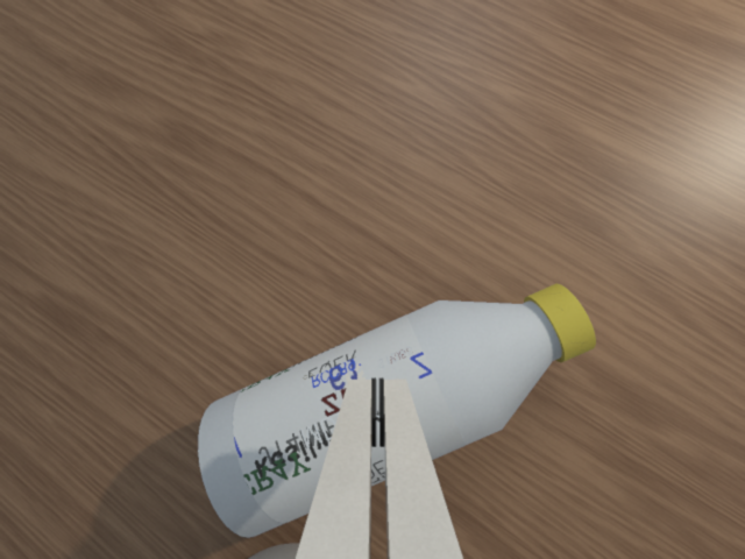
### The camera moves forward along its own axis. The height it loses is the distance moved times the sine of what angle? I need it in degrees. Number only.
79

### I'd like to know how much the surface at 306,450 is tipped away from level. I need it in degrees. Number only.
5

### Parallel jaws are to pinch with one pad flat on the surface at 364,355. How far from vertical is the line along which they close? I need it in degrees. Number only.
44

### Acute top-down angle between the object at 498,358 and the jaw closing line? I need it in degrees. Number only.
23

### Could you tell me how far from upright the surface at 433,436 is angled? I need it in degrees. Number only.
55

